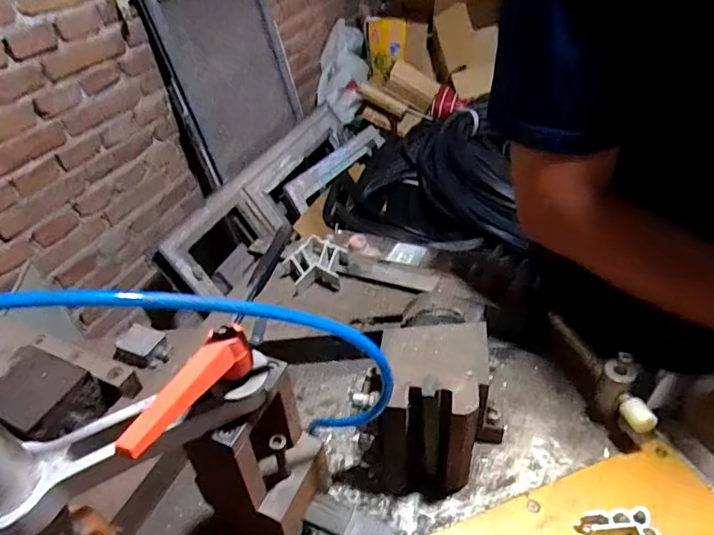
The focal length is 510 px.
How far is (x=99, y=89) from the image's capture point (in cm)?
118.7

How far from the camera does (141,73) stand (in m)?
1.280

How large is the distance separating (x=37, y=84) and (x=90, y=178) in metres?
0.246

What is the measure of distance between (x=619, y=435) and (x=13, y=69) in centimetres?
121.5

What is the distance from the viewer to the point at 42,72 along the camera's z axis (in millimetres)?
1047

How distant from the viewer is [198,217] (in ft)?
4.301

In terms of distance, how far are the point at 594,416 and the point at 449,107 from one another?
4.687 feet

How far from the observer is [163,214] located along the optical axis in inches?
57.08

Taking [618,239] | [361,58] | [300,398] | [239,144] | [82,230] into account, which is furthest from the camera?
[361,58]

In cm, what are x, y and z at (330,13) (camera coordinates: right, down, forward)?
(-11.0, -101.2, 201.8)

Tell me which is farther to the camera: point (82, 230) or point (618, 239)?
point (82, 230)

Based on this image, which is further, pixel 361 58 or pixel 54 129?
pixel 361 58

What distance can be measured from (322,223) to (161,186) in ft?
1.572

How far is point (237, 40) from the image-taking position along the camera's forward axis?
1.508 m

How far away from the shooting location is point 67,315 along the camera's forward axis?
122.8 cm

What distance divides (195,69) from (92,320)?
2.432 feet

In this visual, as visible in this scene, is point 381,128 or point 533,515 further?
point 381,128

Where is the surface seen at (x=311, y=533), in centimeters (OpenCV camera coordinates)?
(-4.3, 24.9, 47.2)

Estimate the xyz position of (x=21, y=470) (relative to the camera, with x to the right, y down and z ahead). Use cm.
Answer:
(-19.0, 11.5, 27.2)

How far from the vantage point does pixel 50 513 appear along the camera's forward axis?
0.920 ft

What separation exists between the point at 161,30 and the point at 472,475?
124.2 centimetres

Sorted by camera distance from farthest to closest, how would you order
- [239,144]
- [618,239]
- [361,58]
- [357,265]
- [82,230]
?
[361,58], [239,144], [82,230], [357,265], [618,239]

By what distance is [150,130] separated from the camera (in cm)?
134.7
